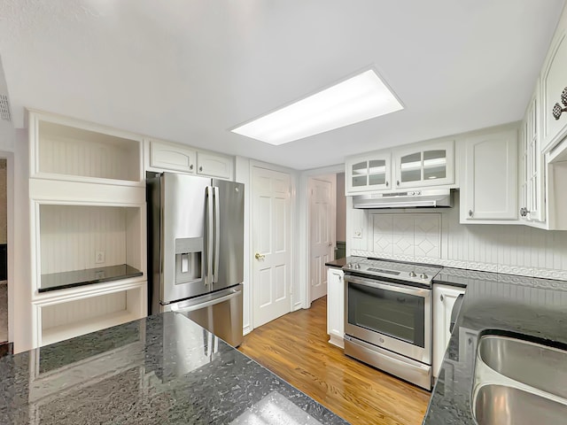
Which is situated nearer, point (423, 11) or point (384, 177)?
point (423, 11)

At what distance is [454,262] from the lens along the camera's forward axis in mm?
2445

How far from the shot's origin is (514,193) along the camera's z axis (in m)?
1.92

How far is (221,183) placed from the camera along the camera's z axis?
248cm

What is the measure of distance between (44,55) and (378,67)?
1494 mm

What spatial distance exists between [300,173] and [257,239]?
1.28m

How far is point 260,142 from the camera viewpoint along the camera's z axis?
2393 mm

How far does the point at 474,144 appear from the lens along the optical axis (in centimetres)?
211

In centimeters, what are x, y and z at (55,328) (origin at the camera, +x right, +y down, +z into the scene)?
(-185, 94, 206)

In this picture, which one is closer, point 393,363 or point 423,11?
point 423,11

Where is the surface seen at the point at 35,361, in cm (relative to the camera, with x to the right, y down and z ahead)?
(-83, 50, 85)

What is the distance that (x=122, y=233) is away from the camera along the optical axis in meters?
2.46

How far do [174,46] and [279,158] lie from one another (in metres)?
2.01

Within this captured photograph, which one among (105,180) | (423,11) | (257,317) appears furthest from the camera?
(257,317)

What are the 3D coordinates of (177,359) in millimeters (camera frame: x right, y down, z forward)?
(-363, 503, 873)

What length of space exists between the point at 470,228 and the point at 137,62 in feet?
9.24

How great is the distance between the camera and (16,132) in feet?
6.58

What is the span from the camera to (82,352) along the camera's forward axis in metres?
0.91

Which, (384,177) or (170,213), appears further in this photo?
(384,177)

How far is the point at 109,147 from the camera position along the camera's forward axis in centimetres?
238

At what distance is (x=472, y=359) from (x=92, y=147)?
2.98 m

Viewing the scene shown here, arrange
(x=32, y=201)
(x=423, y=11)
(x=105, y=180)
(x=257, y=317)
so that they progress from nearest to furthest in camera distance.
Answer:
1. (x=423, y=11)
2. (x=32, y=201)
3. (x=105, y=180)
4. (x=257, y=317)

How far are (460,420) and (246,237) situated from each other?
257 cm
